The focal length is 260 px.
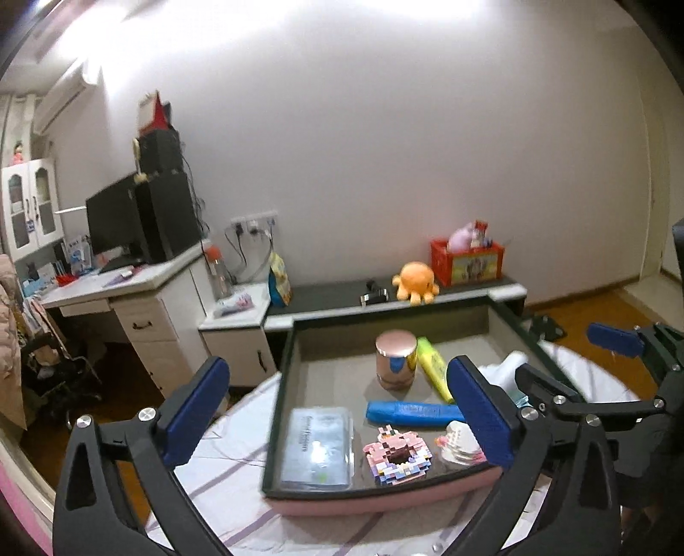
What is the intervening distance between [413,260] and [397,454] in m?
1.187

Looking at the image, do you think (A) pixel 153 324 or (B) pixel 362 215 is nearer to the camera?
(A) pixel 153 324

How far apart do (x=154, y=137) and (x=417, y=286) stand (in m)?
1.268

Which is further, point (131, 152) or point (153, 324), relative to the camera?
point (131, 152)

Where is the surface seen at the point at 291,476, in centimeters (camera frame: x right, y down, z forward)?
(-3.3, 14.9, 15.9)

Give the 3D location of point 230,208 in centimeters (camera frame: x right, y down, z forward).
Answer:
(-51.2, -35.2, 117.7)

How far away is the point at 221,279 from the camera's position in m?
1.175

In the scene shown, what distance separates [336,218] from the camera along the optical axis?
3.956 ft

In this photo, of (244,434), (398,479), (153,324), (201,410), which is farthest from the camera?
(153,324)

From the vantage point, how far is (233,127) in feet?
3.342

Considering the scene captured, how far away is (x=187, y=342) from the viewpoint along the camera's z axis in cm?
90.6

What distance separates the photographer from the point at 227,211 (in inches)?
46.49

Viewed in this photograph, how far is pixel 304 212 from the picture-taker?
119.5 centimetres

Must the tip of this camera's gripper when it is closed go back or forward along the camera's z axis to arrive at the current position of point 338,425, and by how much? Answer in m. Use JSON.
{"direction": "forward", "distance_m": 0.077}

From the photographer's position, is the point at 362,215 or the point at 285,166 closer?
the point at 285,166

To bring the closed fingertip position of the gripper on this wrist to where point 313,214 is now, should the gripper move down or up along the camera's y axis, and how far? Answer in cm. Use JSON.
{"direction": "up", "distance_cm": 34.8}

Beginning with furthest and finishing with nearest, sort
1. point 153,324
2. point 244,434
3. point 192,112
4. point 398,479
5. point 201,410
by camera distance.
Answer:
point 192,112, point 153,324, point 244,434, point 398,479, point 201,410

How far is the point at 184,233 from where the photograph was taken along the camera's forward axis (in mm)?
1035

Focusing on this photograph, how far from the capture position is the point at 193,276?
1021 mm

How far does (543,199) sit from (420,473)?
165.0 cm

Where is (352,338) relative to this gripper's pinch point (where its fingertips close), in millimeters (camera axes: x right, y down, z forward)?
(22, 40, 207)

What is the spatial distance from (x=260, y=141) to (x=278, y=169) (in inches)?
6.51

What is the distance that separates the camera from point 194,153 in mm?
1057

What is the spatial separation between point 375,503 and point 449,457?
0.069m

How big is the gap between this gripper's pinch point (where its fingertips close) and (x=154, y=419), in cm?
9.1

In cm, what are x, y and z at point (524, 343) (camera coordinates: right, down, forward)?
(21.7, 7.1, 23.8)

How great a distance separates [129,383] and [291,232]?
143.4 cm
